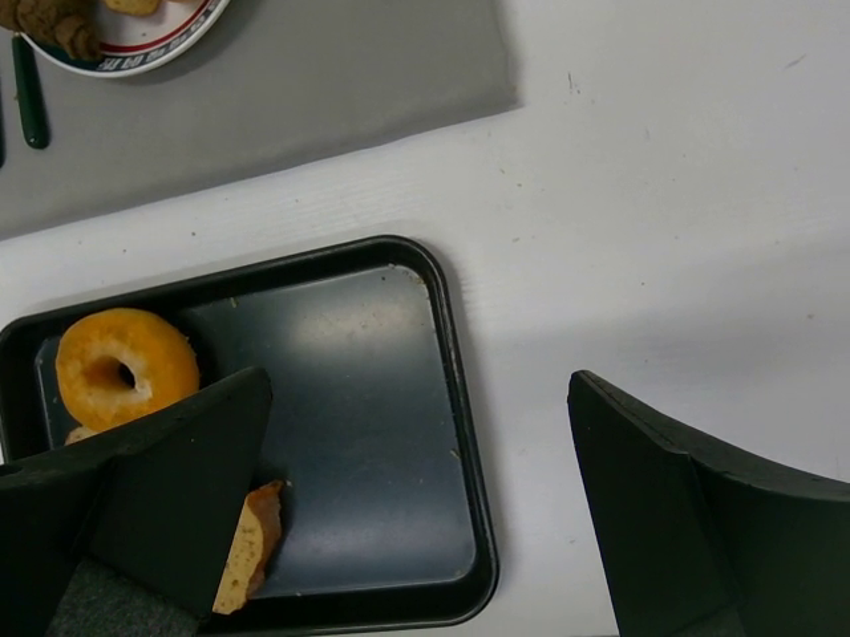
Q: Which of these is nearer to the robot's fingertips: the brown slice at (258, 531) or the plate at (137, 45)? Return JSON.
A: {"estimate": "brown slice"}
